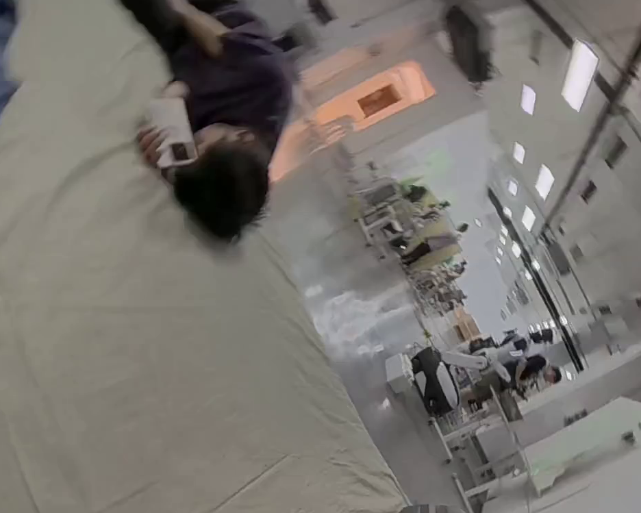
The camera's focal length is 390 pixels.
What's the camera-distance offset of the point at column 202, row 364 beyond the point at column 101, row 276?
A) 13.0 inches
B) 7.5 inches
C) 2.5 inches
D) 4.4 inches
D

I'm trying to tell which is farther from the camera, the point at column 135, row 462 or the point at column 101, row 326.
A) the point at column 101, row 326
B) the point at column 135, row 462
A

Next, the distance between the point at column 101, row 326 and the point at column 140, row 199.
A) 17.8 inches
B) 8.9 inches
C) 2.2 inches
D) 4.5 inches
B

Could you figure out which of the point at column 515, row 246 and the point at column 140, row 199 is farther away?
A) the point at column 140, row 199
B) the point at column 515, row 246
B

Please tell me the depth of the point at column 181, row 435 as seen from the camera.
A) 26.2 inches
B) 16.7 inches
B

